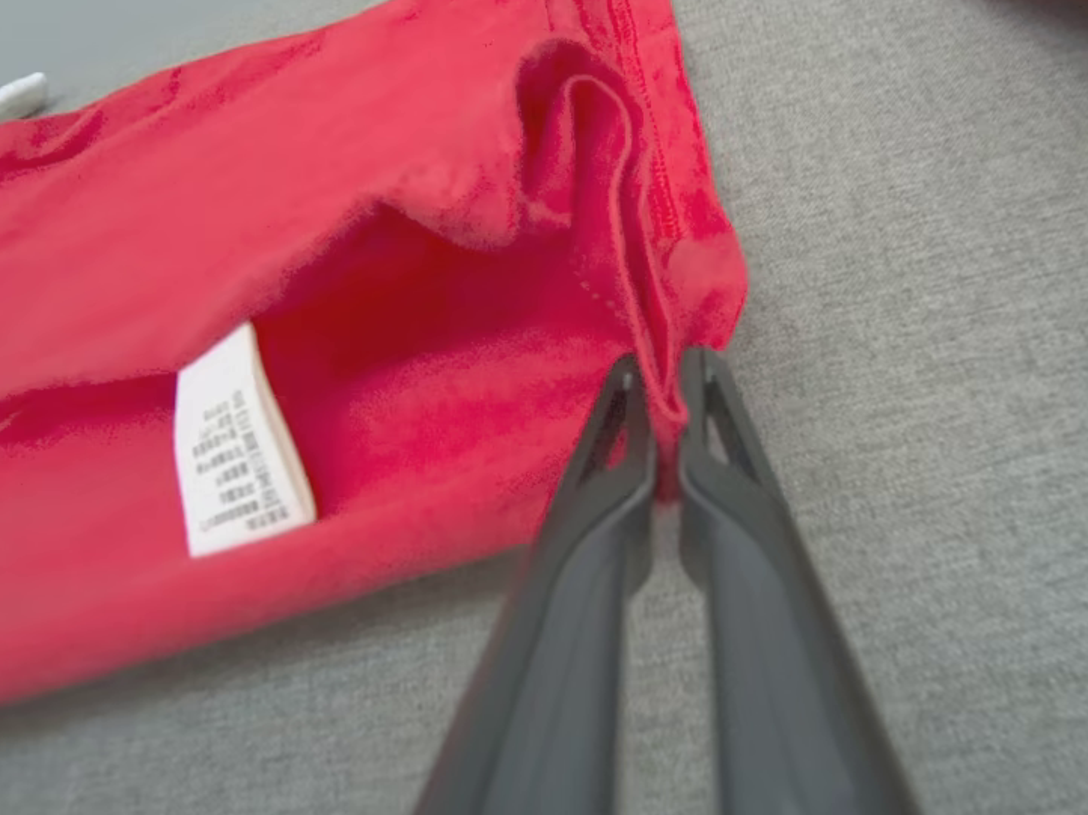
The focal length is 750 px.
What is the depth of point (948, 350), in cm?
13.7
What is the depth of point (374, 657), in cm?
13.2
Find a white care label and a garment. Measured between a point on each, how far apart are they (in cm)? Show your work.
White care label: pixel (240, 470), depth: about 12.0 cm
Garment: pixel (119, 237), depth: about 21.3 cm
Offset in the image plane: about 9.8 cm
Depth offset = 21.3 - 12.0 = 9.3 cm
Total distance = sqrt(offset in the image plane^2 + depth offset^2) = sqrt(9.8^2 + 9.3^2) = 13.5 cm
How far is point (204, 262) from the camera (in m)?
0.192
